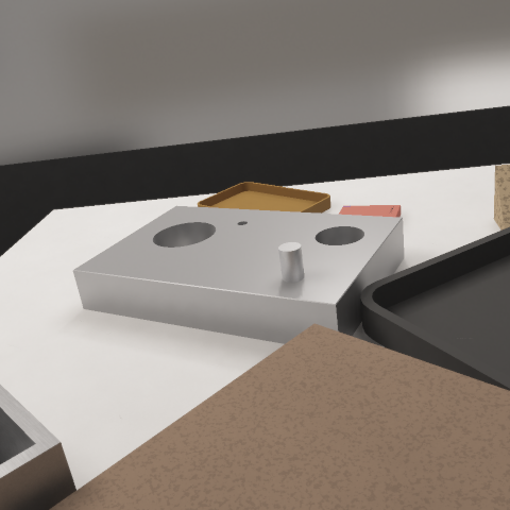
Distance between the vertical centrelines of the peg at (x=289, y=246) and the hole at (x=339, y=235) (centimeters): 6.8
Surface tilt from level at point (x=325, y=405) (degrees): 0
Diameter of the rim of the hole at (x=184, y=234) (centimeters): 5.0
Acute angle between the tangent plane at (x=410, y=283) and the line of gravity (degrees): 0
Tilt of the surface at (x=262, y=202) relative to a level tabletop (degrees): 0
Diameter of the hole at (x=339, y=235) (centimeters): 3.5
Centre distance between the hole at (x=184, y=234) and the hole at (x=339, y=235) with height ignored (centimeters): 12.4
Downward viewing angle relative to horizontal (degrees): 24
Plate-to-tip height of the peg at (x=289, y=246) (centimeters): 2.1
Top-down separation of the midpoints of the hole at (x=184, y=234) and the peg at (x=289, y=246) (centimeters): 12.8
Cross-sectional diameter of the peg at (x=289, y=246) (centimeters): 1.4
